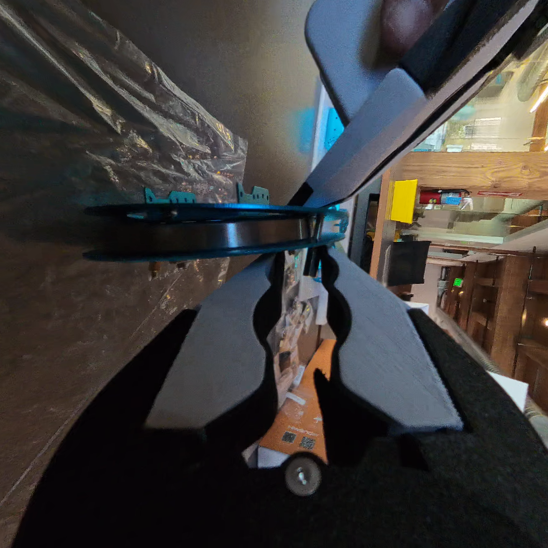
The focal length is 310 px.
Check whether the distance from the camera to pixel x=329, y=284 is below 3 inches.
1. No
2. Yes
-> 1. No
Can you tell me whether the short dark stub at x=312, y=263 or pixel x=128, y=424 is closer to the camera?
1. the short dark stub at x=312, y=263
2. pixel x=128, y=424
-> 2. pixel x=128, y=424
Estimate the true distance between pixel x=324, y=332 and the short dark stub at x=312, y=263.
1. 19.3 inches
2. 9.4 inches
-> 1. 19.3 inches
